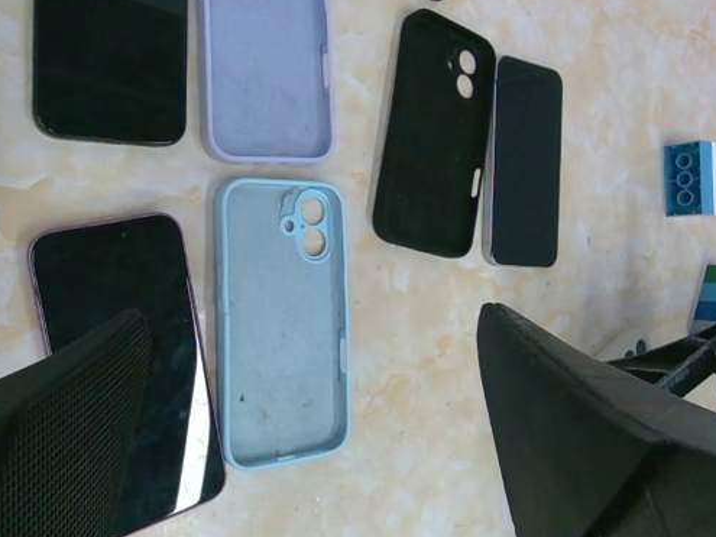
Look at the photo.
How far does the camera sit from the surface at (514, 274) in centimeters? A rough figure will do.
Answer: 45 centimeters.
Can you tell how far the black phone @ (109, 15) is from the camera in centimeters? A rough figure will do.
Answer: 28 centimeters.
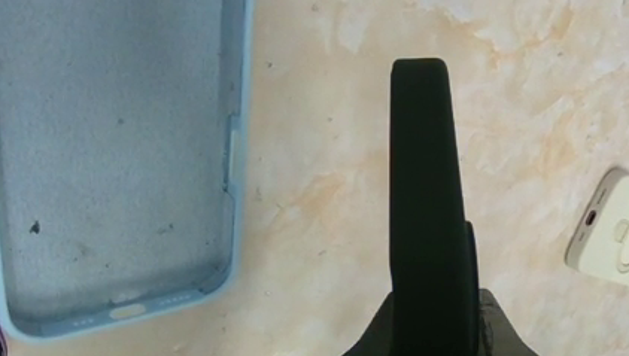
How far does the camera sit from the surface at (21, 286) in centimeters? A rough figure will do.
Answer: 21 centimeters.
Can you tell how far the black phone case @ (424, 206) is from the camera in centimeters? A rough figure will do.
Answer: 11 centimeters.
